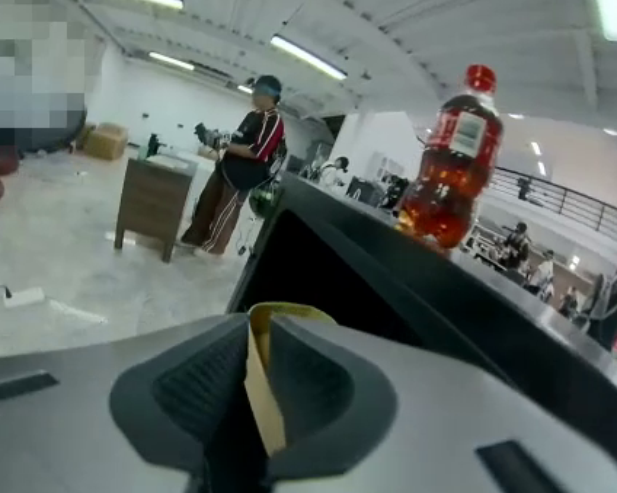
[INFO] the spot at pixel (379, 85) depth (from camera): 10ft.
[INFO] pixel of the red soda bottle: (450, 176)
